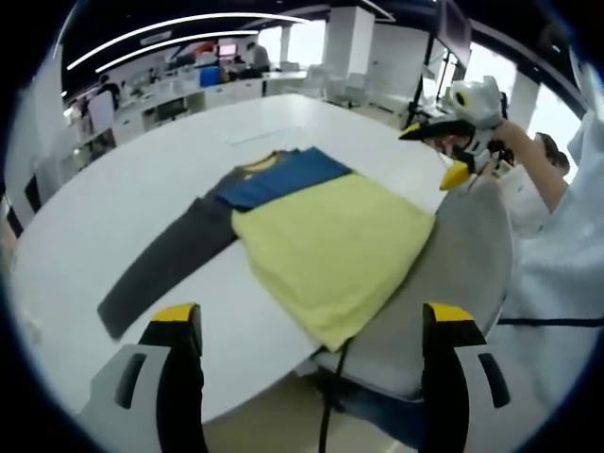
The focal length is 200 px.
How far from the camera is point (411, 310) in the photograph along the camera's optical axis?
0.836 feet

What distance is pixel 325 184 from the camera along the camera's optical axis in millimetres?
451

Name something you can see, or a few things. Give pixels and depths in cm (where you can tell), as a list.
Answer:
- yellow collar [260, 165]: 48.9 cm
- white table [113, 198]
- dark grey sleeve [160, 264]: 26.5 cm

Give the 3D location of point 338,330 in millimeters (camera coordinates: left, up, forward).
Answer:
(-36, -140, 227)

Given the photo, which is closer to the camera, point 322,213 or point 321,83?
point 322,213

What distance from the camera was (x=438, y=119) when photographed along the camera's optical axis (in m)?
0.270

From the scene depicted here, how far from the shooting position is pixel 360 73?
3.500m

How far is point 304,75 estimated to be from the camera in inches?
109.86

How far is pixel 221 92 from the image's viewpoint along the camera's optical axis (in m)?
1.860

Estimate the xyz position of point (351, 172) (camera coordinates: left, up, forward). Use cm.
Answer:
(-10.7, 12.6, 49.8)

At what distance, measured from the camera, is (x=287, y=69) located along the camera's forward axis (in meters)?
3.728

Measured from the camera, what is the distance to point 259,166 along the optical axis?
48.5 cm

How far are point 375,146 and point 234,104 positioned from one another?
87.0 cm

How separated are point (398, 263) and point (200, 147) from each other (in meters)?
0.654

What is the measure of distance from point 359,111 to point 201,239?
444.5 centimetres

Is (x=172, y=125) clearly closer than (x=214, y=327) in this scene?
No

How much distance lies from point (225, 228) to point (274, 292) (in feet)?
0.491

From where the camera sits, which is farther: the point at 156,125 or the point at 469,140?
the point at 156,125
